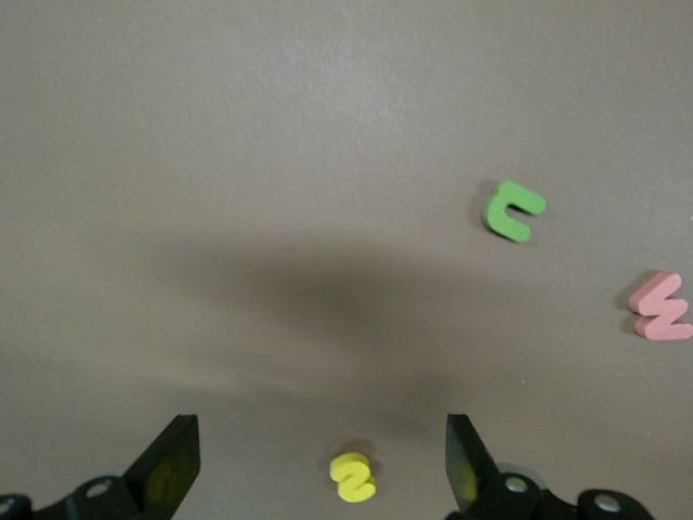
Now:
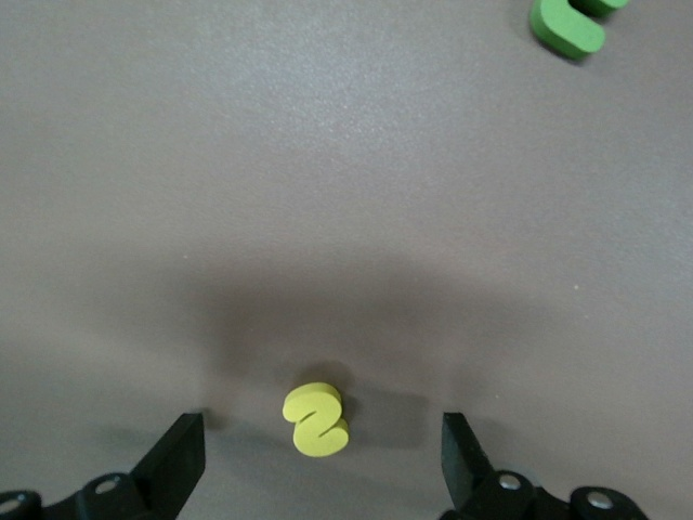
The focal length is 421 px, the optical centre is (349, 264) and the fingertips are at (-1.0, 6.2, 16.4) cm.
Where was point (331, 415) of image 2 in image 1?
[363, 475]
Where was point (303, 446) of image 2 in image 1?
[346, 496]
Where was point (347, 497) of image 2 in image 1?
out of view
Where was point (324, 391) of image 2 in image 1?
[356, 460]
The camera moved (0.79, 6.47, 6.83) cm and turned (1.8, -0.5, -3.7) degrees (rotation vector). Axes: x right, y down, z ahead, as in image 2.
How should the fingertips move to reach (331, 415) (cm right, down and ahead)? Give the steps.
Same point in image 1: (363, 475)
Lens distortion: small
Corrected for the turn = (363, 475) rotated by (-1.8, 0.5, 3.7) degrees = (353, 492)
Disparity in y = 492 - 415 = 77 px
Pixels from centre = 492 - 264 = 228 px
Depth = (focal length * move down - pixels from centre * move ahead) / disparity = (421 * 6.47 - 228 * 6.83) / 77 = (2723.87 - 1557.24) / 77 = 1166.63 / 77 = 15.2 cm
Right of the camera = (x - centre x) * depth / focal length = (331 - 349) * 15.2 / 421 = -0.6 cm
Down from the camera = (y - centre y) * depth / focal length = (415 - 264) * 15.2 / 421 = 5.5 cm
Offset = (right, down, depth) - fingertips = (-0.6, 5.5, 15.2) - (-1.0, 6.2, 16.4) = (0.4, -0.7, -1.2) cm
Would the fingertips close on that exact spot? yes
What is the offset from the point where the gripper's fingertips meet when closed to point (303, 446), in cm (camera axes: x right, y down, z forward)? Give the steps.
Same point in image 1: (346, 496)
Lens distortion: small
Corrected for the turn = (346, 496) rotated by (-1.8, 0.5, 3.7) degrees = (334, 513)
Disparity in y = 513 - 446 = 67 px
Pixels from centre = 513 - 264 = 249 px
Depth = (focal length * move down - pixels from centre * move ahead) / disparity = (421 * 6.47 - 249 * 6.83) / 67 = (2723.87 - 1700.67) / 67 = 1023.2 / 67 = 15.3 cm
Right of the camera = (x - centre x) * depth / focal length = (303 - 349) * 15.3 / 421 = -1.7 cm
Down from the camera = (y - centre y) * depth / focal length = (446 - 264) * 15.3 / 421 = 6.6 cm
Offset = (right, down, depth) - fingertips = (-1.7, 6.6, 15.3) - (-1.0, 6.2, 16.4) = (-0.7, 0.4, -1.1) cm
Would the fingertips close on that exact spot? yes
